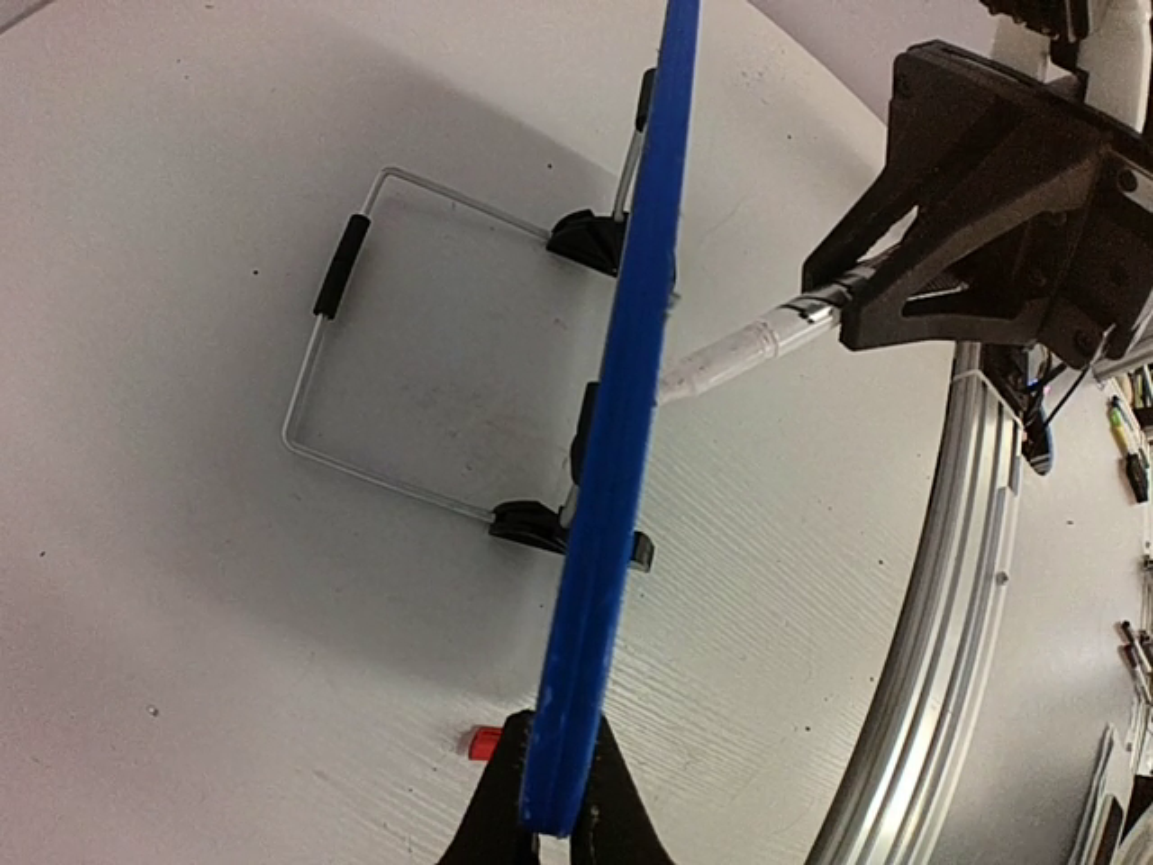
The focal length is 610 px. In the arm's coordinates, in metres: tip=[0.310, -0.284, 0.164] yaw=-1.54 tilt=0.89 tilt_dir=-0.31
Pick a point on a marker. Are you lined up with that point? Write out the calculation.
Marker: pixel (730, 366)
Spot straight below the gripper: (413, 679)
Offset right in the picture ~ 0.035 m
Offset up in the picture ~ 0.071 m
Picture right, in the arm's axes = (cos(yaw), sin(yaw)) = (cos(-1.54), sin(-1.54)) = (0.031, -1.000)
Picture up, in the arm's axes = (-sin(yaw), cos(yaw)) = (1.000, 0.031)
Move = offset right * picture right + offset up * picture up = 0.035 * (0.031, -1.000) + 0.071 * (1.000, 0.031) = (0.072, -0.033) m
Target = tip + move = (0.310, -0.284) + (0.072, -0.033) = (0.382, -0.317) m
Distance to move = sqrt(0.072**2 + (-0.033)**2) = 0.079 m
Lined up (within 0.02 m)? 0.079 >= 0.02, so no
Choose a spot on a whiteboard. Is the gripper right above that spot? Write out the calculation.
Whiteboard: pixel (622, 415)
Spot straight below the gripper: (413, 679)
Offset right in the picture ~ -0.013 m (as if seen from straight overhead; perspective puts the point's pixel right of the landing spot)
Offset up in the picture ~ 0.036 m
Picture right, in the arm's axes = (cos(yaw), sin(yaw)) = (cos(-1.54), sin(-1.54)) = (0.031, -1.000)
Picture up, in the arm's axes = (-sin(yaw), cos(yaw)) = (1.000, 0.031)
Move = offset right * picture right + offset up * picture up = -0.013 * (0.031, -1.000) + 0.036 * (1.000, 0.031) = (0.036, 0.014) m
Target = tip + move = (0.310, -0.284) + (0.036, 0.014) = (0.346, -0.270) m
Distance to move = sqrt(0.036**2 + 0.014**2) = 0.039 m
Lined up (within 0.02 m)? 0.039 >= 0.02, so no
